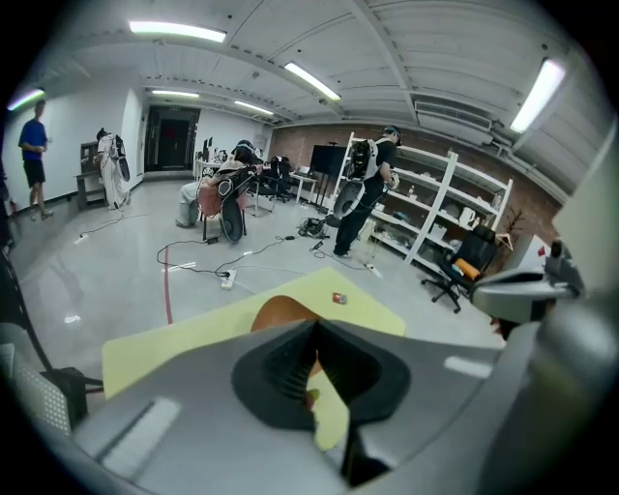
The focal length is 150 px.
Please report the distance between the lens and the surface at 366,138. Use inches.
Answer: From the lens, the surface at 366,138 is about 115.9 inches away.
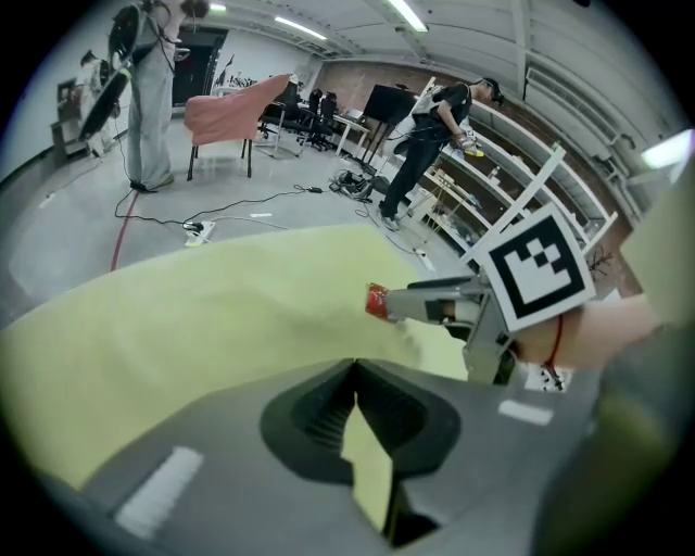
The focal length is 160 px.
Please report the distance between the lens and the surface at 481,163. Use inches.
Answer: From the lens, the surface at 481,163 is about 70.5 inches away.
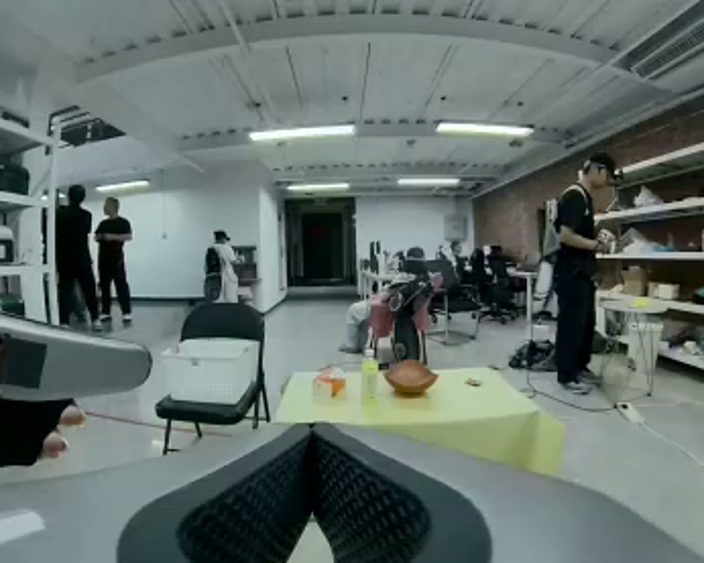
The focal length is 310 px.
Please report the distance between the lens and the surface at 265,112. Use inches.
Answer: From the lens, the surface at 265,112 is about 134.5 inches away.
